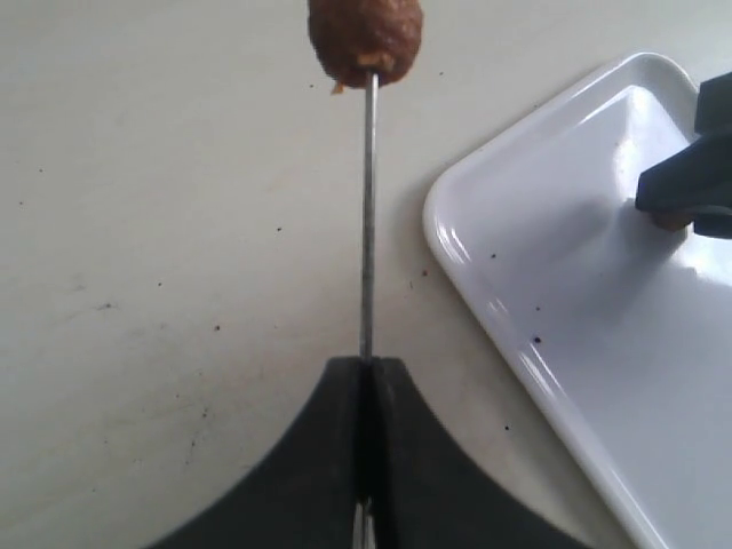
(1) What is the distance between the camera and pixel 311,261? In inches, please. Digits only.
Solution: 10.2
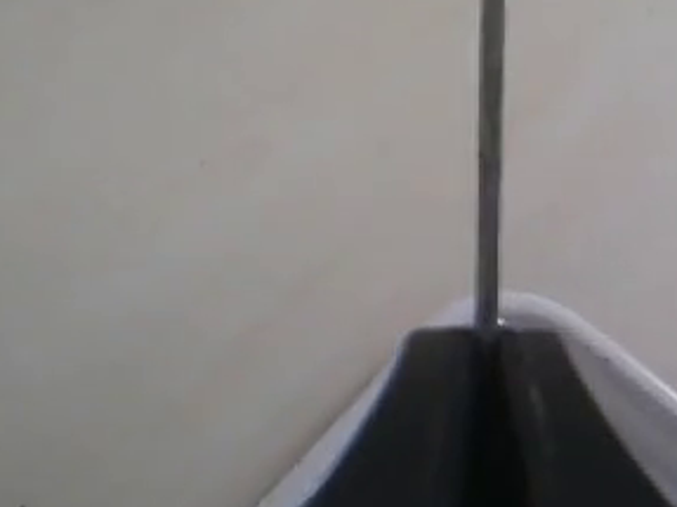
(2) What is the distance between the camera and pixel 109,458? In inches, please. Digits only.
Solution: 12.2
